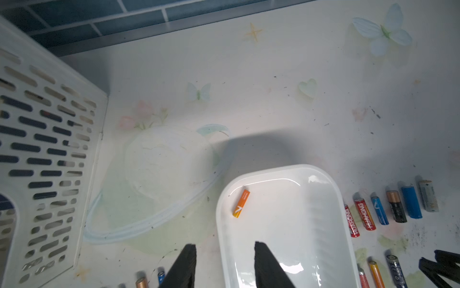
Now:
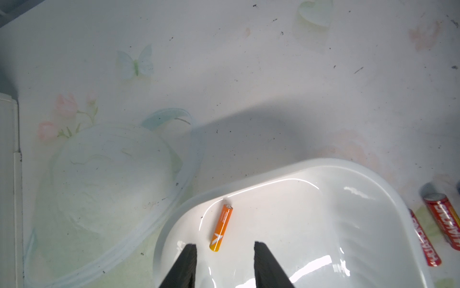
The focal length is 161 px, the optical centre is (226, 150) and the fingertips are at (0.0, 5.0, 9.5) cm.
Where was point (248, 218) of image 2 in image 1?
[258, 199]
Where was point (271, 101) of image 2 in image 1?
[278, 131]
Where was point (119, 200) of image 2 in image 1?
[172, 177]
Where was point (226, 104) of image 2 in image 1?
[252, 128]
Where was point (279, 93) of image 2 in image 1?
[283, 128]
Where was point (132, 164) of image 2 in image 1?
[186, 155]
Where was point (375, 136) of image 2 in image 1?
[332, 162]
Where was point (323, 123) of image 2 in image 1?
[305, 149]
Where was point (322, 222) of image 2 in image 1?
[300, 206]
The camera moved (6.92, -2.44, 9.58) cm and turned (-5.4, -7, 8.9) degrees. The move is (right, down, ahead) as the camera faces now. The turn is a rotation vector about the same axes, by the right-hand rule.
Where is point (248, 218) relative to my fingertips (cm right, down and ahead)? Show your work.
In image 1: (258, 199)
Lens distortion: small
With the camera's turn undone = (258, 199) rotated by (5.4, 7, -8.9) degrees = (284, 177)
Shift in y = 177 - 218 = -41 px
Pixels from centre = 177 - 150 = 27 px
Depth = (focal length * move down - pixels from centre * move ahead) / shift = (161 * (-2.44) - 27 * 9.58) / (-41) = (-392.84 - 258.66) / (-41) = -651.5 / (-41) = 15.9 cm
Right of the camera ≈ 2.2 cm
Down from the camera ≈ 6.2 cm
From the fingertips = (right, down, depth) - fingertips = (2.2, 6.2, 15.9) - (0.0, 5.0, 9.5) = (2.2, 1.2, 6.4) cm
Between the fingers? no
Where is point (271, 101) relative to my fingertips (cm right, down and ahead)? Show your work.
In image 1: (278, 131)
Lens distortion: small
With the camera's turn undone = (278, 131) rotated by (5.4, 7, -8.9) degrees = (297, 104)
Shift in x = 297 - 271 = 26 px
Pixels from centre = 297 - 226 = 71 px
Depth = (focal length * move right - pixels from centre * move ahead) / shift = (161 * 6.92 - 71 * 9.58) / 26 = (1114.12 - 680.18) / 26 = 433.94 / 26 = 16.7 cm
Right of the camera ≈ 4.7 cm
Down from the camera ≈ -4.8 cm
From the fingertips = (right, down, depth) - fingertips = (4.7, -4.8, 16.7) - (0.0, 5.0, 9.5) = (4.7, -9.8, 7.2) cm
Between the fingers? no
